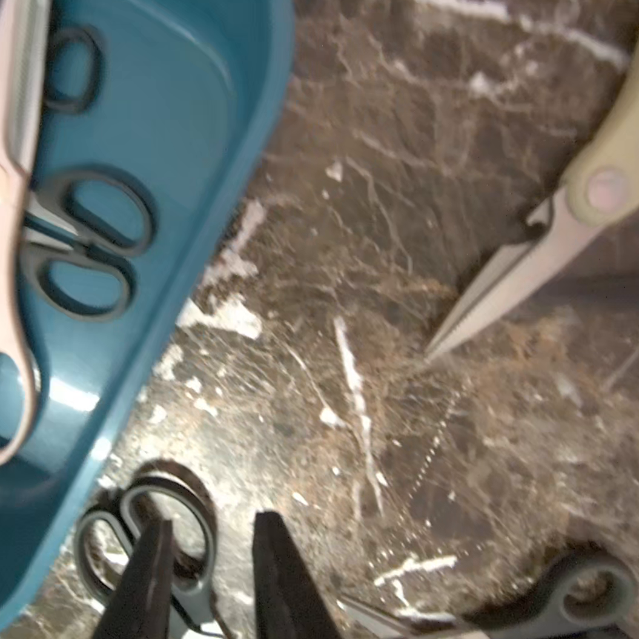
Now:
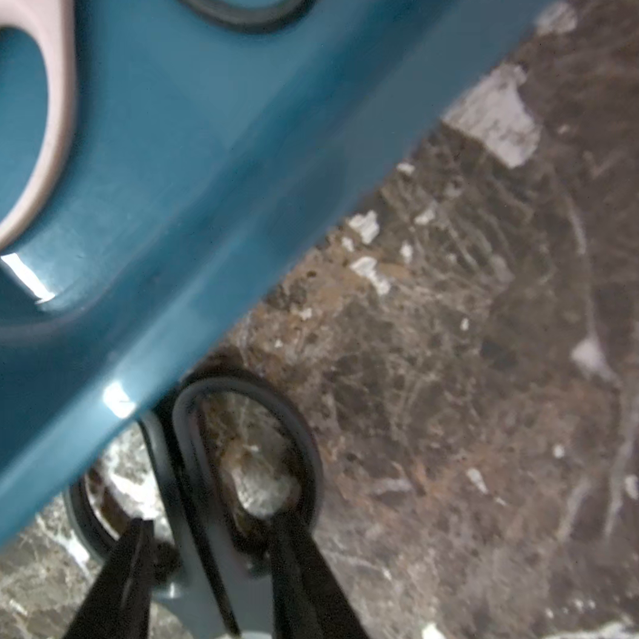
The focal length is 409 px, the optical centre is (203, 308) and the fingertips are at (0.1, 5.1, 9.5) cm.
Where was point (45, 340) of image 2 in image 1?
[51, 488]
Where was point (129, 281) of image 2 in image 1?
[80, 444]
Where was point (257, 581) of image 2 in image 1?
[193, 592]
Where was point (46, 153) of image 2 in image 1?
[27, 403]
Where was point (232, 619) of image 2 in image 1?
[189, 619]
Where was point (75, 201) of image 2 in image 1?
[47, 416]
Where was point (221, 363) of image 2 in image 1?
[144, 476]
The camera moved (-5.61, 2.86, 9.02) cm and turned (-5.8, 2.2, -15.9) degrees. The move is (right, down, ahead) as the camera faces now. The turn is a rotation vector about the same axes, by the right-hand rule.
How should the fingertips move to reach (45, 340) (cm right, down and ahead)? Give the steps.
Same point in image 1: (51, 488)
Lens distortion: small, but non-square pixels can throw off triangulation
Depth by eye ~ 10.0 cm
Right of the camera = (x - centre x) * depth / focal length = (45 - 203) * 10.0 / 409 = -3.9 cm
Down from the camera = (y - centre y) * depth / focal length = (340 - 308) * 10.0 / 409 = 0.8 cm
From the fingertips = (right, down, depth) - fingertips = (-3.9, 0.8, 10.0) - (0.1, 5.1, 9.5) = (-4.0, -4.3, 0.5) cm
Would the fingertips close on that exact spot? no
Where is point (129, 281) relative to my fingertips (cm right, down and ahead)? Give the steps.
Same point in image 1: (80, 444)
Lens distortion: small
Without the rotation = (80, 444) rotated by (5.8, -2.2, 15.9) degrees = (39, 361)
Parallax in x = 39 - 129 = -90 px
Pixels from centre = 39 - 203 = -164 px
Depth = (focal length * move right - pixels from centre * move ahead) / parallax = (409 * (-5.61) - (-164) * 9.02) / (-90) = (-2294.49 - (-1479.28)) / (-90) = -815.21 / (-90) = 9.1 cm
Right of the camera = (x - centre x) * depth / focal length = (129 - 203) * 9.1 / 409 = -1.6 cm
Down from the camera = (y - centre y) * depth / focal length = (281 - 308) * 9.1 / 409 = -0.6 cm
From the fingertips = (right, down, depth) - fingertips = (-1.6, -0.6, 9.1) - (0.1, 5.1, 9.5) = (-1.7, -5.7, -0.4) cm
Would the fingertips close on that exact spot? no
